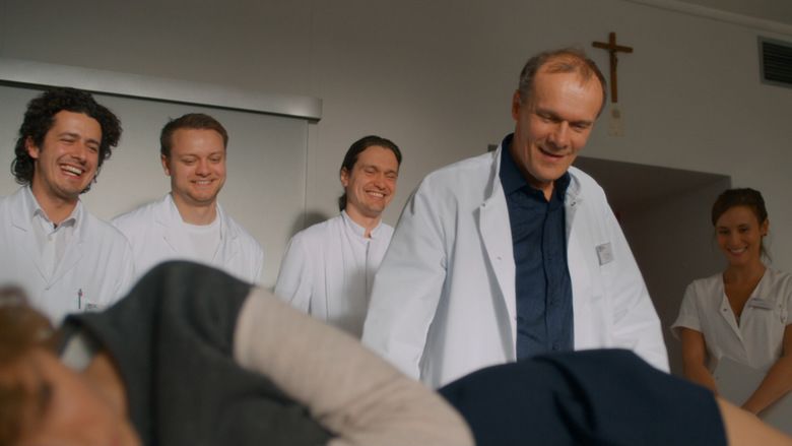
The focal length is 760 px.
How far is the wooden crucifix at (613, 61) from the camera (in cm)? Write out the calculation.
Opposite edges: (596, 40), (616, 103)
Actual span ≈ 30.6 cm
Apparent span = sqrt((616 - 596)^2 + (103 - 40)^2) = 66 px
Distance from the camera = focal length * actual span / apparent span = 760 * 30.6 / 66 = 352.4 cm
